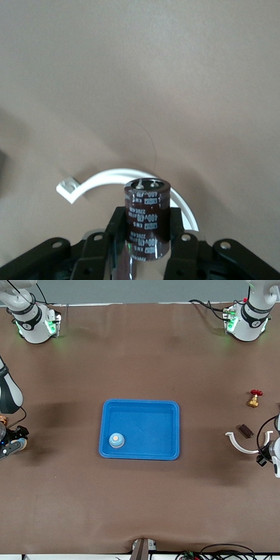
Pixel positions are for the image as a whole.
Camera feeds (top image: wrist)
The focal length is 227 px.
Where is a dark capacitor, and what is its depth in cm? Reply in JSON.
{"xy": [146, 219], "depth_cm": 14.0}
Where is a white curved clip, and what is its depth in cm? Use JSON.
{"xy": [104, 182], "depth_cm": 23.8}
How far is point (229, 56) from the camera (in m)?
0.20
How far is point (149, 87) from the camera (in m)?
0.23
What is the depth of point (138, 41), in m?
0.22
